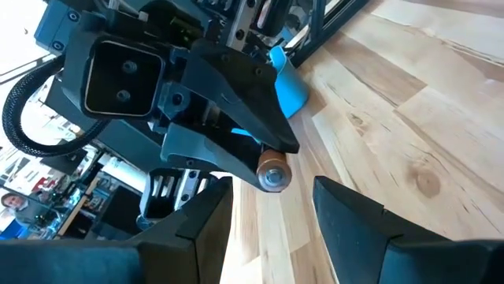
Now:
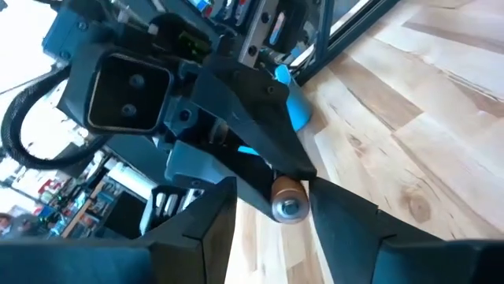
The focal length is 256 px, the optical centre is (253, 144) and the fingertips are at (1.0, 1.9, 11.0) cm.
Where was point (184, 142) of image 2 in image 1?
[178, 124]
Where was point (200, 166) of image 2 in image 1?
[193, 147]
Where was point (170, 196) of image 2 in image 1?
[167, 178]
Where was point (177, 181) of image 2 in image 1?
[172, 160]
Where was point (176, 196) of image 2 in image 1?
[172, 178]
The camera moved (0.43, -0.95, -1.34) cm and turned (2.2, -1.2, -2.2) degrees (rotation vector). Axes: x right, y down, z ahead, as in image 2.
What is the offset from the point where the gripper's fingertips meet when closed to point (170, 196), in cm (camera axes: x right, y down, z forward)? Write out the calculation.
Match in image 1: (167, 178)
Lens distortion: small
Corrected for the turn = (167, 178) rotated by (-2.2, 1.2, 2.2) degrees = (171, 185)
Parallax in y = 185 - 196 = -11 px
Pixels from centre = 185 - 144 = 41 px
Depth = (focal length * move down - pixels from centre * move ahead) / parallax = (256 * (-0.95) - 41 * (-1.34)) / (-11) = (-243.2 - (-54.94)) / (-11) = -188.26 / (-11) = 17.1 cm
Right of the camera = (x - centre x) * depth / focal length = (170 - 253) * 17.1 / 256 = -5.5 cm
Down from the camera = (y - centre y) * depth / focal length = (196 - 144) * 17.1 / 256 = 3.5 cm
Offset = (right, down, depth) - fingertips = (-5.5, 3.5, 17.1) - (1.0, 1.9, 11.0) = (-6.5, 1.6, 6.1) cm
Is that point where the fingertips would close? no
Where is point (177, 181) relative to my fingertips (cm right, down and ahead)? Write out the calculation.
Match in image 1: (172, 160)
Lens distortion: small
Corrected for the turn = (172, 160) rotated by (-2.2, 1.2, 2.2) degrees = (177, 167)
Parallax in y = 167 - 181 = -14 px
Pixels from centre = 167 - 144 = 23 px
Depth = (focal length * move down - pixels from centre * move ahead) / parallax = (256 * (-0.95) - 23 * (-1.34)) / (-14) = (-243.2 - (-30.82)) / (-14) = -212.38 / (-14) = 15.2 cm
Right of the camera = (x - centre x) * depth / focal length = (177 - 253) * 15.2 / 256 = -4.5 cm
Down from the camera = (y - centre y) * depth / focal length = (181 - 144) * 15.2 / 256 = 2.2 cm
Offset = (right, down, depth) - fingertips = (-4.5, 2.2, 15.2) - (1.0, 1.9, 11.0) = (-5.5, 0.3, 4.2) cm
Is that point where the fingertips would close? no
